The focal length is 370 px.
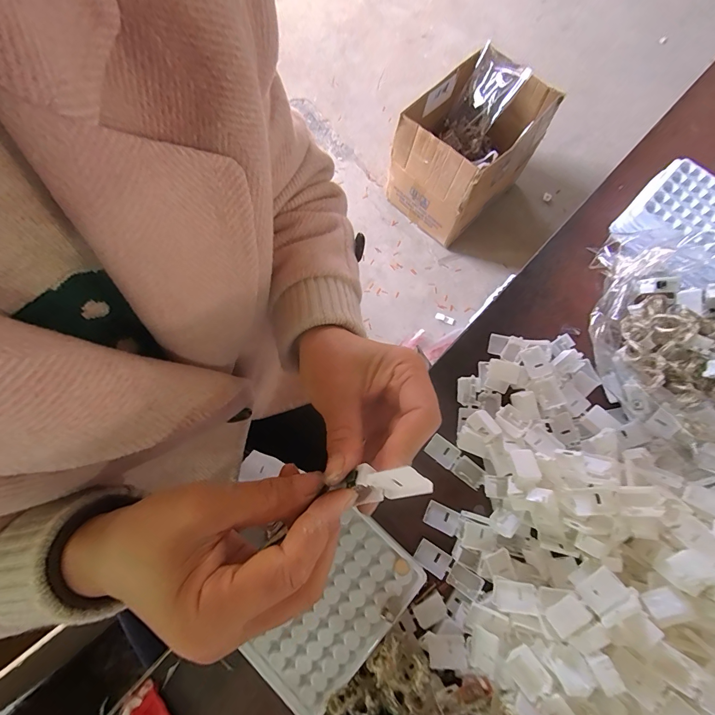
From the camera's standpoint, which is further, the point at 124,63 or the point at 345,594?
the point at 345,594

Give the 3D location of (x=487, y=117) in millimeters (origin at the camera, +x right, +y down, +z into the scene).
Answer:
(374, -691, 1056)

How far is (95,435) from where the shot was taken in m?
0.188

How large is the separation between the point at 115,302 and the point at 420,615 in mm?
313

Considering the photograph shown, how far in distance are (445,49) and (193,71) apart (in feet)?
5.425

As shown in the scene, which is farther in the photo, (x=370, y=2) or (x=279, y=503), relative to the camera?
(x=370, y=2)

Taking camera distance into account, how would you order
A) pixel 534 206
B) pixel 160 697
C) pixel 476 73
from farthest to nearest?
pixel 534 206 → pixel 476 73 → pixel 160 697

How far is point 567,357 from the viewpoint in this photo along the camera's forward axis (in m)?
0.334

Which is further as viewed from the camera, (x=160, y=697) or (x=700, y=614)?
(x=160, y=697)

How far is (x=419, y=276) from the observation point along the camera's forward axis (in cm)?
117.5

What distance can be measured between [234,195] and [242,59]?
65 millimetres

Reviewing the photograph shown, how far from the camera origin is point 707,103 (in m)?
0.432

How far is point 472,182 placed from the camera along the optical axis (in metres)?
0.926

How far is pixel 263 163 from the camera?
0.718ft

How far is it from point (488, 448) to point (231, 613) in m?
0.223

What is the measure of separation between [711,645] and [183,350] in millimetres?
394

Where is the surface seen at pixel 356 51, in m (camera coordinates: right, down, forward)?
(-0.003, -1.183, 1.420)

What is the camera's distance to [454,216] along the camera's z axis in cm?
103.9

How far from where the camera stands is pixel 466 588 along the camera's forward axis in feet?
0.964

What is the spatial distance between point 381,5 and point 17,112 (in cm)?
190.5

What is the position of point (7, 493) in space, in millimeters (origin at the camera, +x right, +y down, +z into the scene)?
(-174, 68, 182)

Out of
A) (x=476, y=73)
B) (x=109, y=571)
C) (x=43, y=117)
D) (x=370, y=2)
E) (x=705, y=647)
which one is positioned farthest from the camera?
(x=370, y=2)

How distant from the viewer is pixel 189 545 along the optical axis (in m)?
0.166
